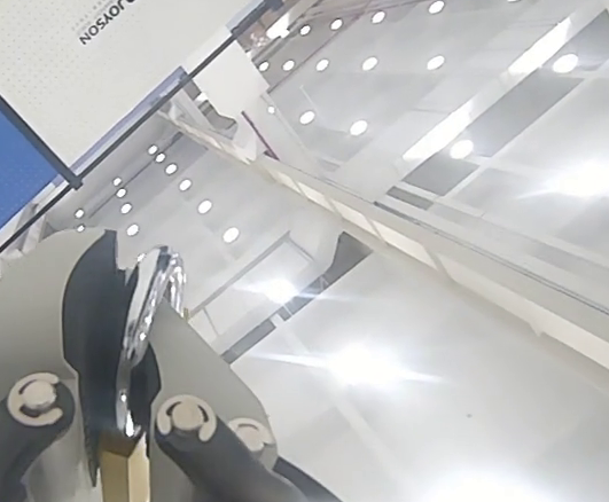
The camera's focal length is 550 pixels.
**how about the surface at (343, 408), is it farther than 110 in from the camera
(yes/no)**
yes

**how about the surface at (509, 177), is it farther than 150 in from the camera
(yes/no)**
yes

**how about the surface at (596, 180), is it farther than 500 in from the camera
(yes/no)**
no

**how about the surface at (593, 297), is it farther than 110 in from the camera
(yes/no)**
yes

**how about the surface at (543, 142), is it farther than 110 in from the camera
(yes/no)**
yes

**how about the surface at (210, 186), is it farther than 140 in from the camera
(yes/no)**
yes

